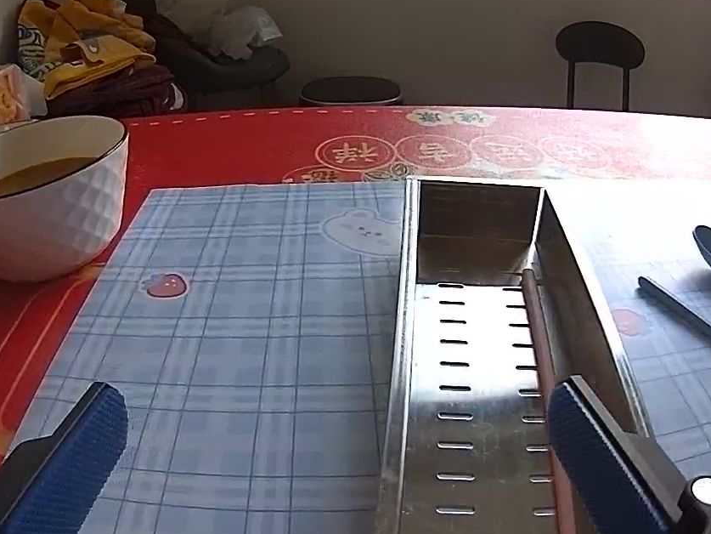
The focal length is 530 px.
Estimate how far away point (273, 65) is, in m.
1.060
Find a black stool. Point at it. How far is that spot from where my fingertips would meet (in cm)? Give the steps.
Where the fingertips would meet: at (332, 370), depth ≈ 13.1 cm
Black stool: at (348, 88), depth ≈ 116.8 cm
Ahead = object depth − fingertip depth = 116.8 − 13.1 = 103.7 cm
Right of the fingertips ≈ 3.6 cm
Down from the fingertips ≈ -36.7 cm
Total distance = √(ahead² + right² + down²) = √(103.7² + 3.6² + (-36.7)²) = 110.1 cm
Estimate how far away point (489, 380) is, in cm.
22.9
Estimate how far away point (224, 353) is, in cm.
25.2
